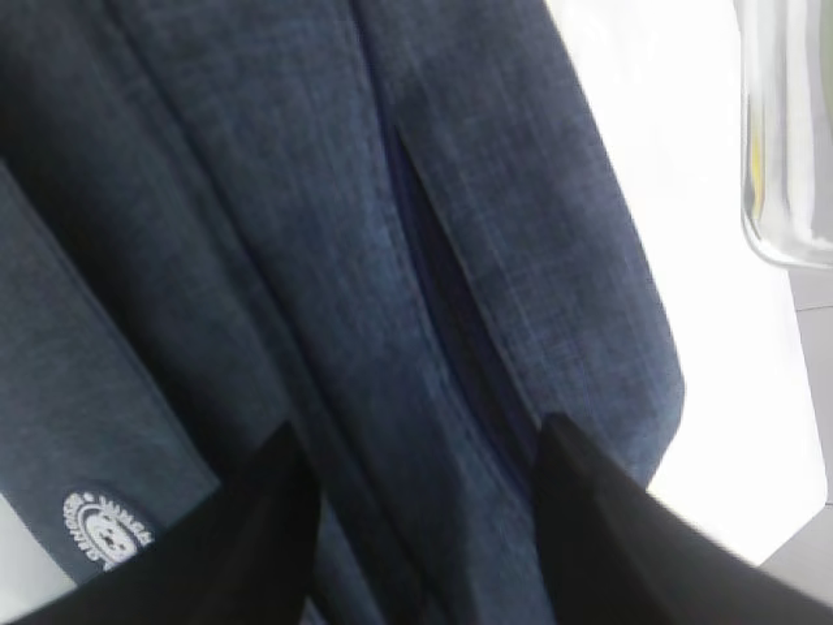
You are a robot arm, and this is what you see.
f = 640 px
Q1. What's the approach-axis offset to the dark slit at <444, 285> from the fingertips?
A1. about 0.008 m

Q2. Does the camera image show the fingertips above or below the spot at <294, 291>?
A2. below

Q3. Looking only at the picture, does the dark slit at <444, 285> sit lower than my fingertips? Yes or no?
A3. no

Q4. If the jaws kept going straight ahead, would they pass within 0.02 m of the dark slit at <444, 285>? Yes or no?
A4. no

